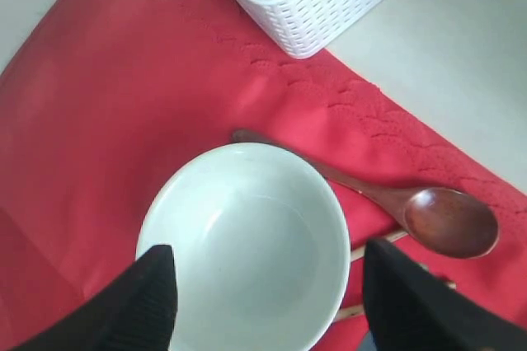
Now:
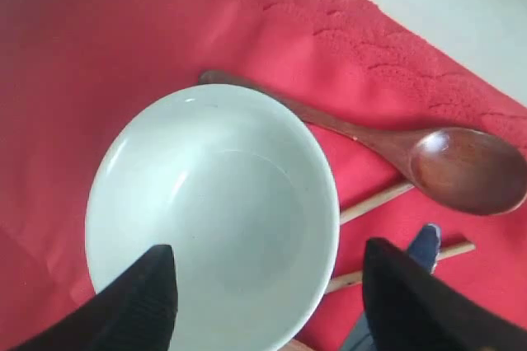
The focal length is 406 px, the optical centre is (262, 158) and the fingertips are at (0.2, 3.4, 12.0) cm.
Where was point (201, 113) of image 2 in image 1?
[237, 165]
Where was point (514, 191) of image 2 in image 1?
[485, 240]
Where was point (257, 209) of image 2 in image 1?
[277, 247]
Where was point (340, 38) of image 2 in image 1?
[349, 111]
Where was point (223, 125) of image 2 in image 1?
[254, 176]
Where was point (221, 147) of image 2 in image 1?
[251, 193]
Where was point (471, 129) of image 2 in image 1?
[452, 189]
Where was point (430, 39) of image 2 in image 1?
[420, 117]
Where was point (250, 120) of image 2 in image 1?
[278, 172]
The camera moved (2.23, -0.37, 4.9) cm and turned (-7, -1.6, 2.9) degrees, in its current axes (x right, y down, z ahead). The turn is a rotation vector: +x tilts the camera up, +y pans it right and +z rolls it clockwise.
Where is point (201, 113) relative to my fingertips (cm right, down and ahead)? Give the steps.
In image 1: (237, 165)
Lens distortion: small
With the camera's turn undone = (237, 165) rotated by (7, 1.6, -2.9) degrees = (247, 116)
Disparity in x = 247 - 201 = 46 px
Pixels from centre = 247 - 262 = -15 px
Depth = (focal length * move right - pixels from centre * move ahead) / disparity = (406 * 2.23 - (-15) * 4.9) / 46 = (905.38 - (-73.5)) / 46 = 978.88 / 46 = 21.3 cm
Right of the camera = (x - centre x) * depth / focal length = (201 - 262) * 21.3 / 406 = -3.2 cm
Down from the camera = (y - centre y) * depth / focal length = (113 - 158) * 21.3 / 406 = -2.4 cm
Offset = (right, down, depth) - fingertips = (-3.2, -2.4, 21.3) - (0.2, 3.4, 12.0) = (-3.4, -5.8, 9.3) cm
Between the fingers? no
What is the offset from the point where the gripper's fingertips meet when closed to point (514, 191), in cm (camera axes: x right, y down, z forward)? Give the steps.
In image 1: (485, 240)
Lens distortion: small
With the camera's turn undone = (485, 240) rotated by (7, 1.6, -2.9) degrees = (499, 179)
Disparity in x = 499 - 514 = -15 px
Pixels from centre = 499 - 262 = 237 px
Depth = (focal length * move right - pixels from centre * move ahead) / disparity = (406 * 2.23 - 237 * 4.9) / (-15) = (905.38 - 1161.3) / (-15) = -255.92 / (-15) = 17.1 cm
Right of the camera ~ 10.5 cm
Down from the camera ~ 1.4 cm
Offset = (right, down, depth) - fingertips = (10.5, 1.4, 17.1) - (0.2, 3.4, 12.0) = (10.3, -2.0, 5.1) cm
Between the fingers? no
